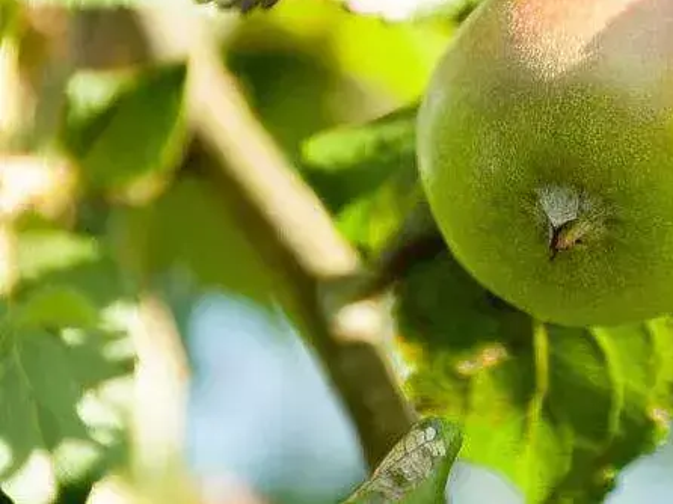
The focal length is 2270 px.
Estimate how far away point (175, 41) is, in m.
0.507
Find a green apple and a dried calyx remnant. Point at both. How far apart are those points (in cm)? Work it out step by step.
Green apple: at (602, 142), depth: about 34.7 cm
Dried calyx remnant: at (569, 218), depth: about 34.8 cm
Offset in the image plane: about 1.3 cm
Depth offset = 34.8 - 34.7 = 0.1 cm
Straight-line distance = sqrt(offset in the image plane^2 + depth offset^2) = sqrt(1.3^2 + 0.1^2) = 1.3 cm
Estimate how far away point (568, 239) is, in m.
0.348
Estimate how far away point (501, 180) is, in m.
0.355
